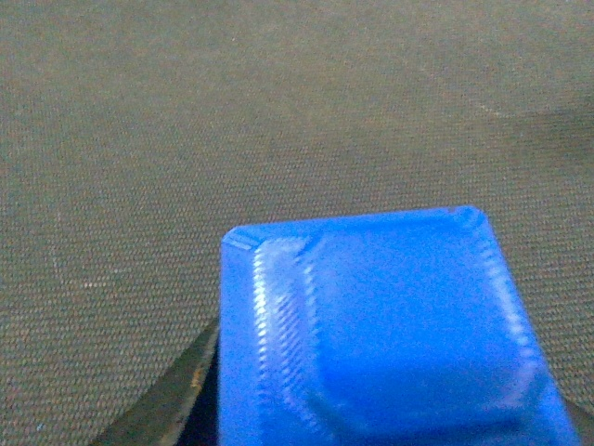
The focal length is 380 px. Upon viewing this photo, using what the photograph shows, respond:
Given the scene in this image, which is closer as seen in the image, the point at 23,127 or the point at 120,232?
the point at 120,232

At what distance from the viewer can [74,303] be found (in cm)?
13.2

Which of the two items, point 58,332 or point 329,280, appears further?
point 58,332

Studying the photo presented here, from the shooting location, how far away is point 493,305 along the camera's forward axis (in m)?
0.06

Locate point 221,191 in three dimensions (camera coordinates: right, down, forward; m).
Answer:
(-0.036, -0.017, 0.160)

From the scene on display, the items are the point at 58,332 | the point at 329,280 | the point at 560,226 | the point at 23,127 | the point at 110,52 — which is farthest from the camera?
the point at 110,52

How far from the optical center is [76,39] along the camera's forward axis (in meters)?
0.22

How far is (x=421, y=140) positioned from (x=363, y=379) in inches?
5.63

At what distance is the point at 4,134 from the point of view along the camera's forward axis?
0.18 meters

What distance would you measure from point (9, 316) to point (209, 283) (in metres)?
0.07

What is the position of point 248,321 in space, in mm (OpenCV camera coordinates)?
(-9, 14, 61)

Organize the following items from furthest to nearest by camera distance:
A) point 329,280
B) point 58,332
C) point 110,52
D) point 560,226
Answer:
point 110,52 → point 560,226 → point 58,332 → point 329,280

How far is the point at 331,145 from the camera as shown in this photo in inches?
6.83

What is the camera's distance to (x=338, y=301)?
62 mm

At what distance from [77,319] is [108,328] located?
0.040 feet

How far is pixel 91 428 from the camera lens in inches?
4.32

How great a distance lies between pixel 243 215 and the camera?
0.15m

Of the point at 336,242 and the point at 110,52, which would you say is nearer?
the point at 336,242

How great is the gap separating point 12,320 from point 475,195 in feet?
0.59

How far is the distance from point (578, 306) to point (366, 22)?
19.3 centimetres

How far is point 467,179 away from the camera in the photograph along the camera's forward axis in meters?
0.16

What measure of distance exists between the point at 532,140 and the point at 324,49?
0.397 ft

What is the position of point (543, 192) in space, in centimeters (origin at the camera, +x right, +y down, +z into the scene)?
(9.9, -1.7, 15.7)
